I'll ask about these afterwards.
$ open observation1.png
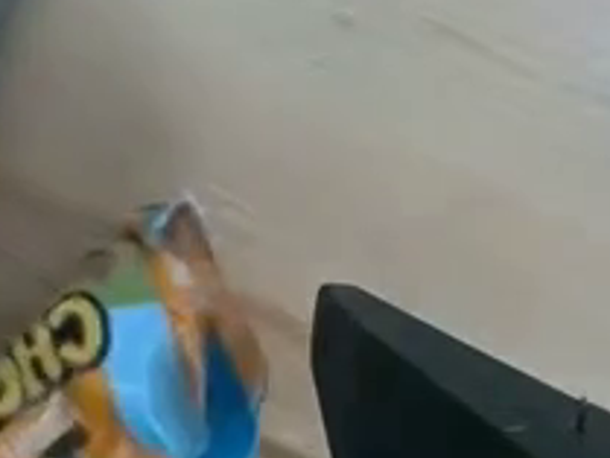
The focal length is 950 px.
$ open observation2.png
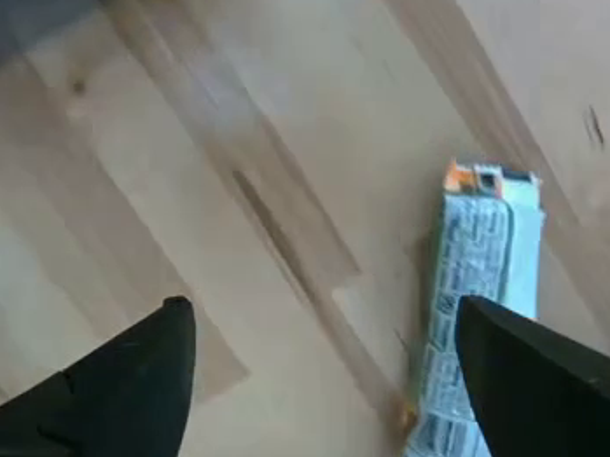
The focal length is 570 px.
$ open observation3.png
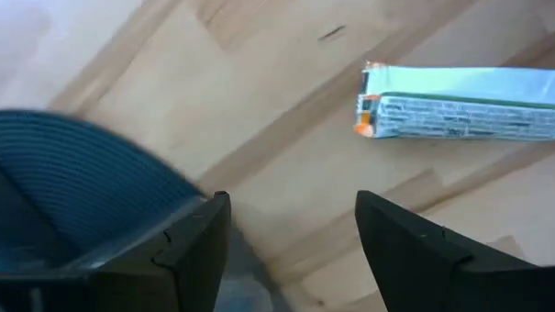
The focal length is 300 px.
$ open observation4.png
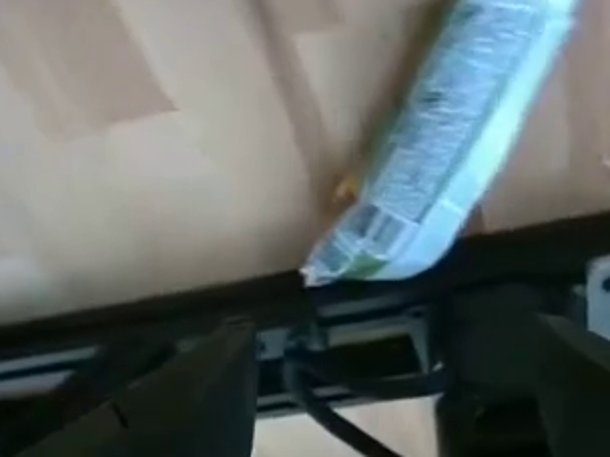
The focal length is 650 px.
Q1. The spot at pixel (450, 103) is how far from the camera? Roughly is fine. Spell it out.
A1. seventeen centimetres

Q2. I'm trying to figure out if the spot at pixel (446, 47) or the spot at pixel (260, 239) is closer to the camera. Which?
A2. the spot at pixel (446, 47)

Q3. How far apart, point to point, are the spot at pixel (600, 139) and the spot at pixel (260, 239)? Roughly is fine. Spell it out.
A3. twelve centimetres

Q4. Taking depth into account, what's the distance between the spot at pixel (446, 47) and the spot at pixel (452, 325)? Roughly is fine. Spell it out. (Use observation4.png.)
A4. ten centimetres

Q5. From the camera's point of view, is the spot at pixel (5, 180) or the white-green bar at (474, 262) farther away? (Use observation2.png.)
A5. the spot at pixel (5, 180)

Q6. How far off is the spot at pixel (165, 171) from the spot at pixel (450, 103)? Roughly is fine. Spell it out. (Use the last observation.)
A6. ten centimetres

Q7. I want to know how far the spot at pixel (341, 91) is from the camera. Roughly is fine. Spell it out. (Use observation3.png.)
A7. sixteen centimetres

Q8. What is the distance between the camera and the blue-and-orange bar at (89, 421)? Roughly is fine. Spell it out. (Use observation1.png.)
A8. eleven centimetres

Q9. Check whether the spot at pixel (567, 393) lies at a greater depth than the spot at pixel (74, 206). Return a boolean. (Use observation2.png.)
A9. false

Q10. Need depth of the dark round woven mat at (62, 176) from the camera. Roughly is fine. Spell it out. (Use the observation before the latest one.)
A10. twenty-two centimetres

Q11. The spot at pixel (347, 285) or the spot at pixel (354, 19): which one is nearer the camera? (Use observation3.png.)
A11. the spot at pixel (354, 19)

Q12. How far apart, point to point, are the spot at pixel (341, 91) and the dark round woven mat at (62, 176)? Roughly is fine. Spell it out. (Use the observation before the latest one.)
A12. twenty-one centimetres

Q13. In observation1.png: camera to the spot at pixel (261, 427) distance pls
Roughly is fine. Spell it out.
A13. fourteen centimetres

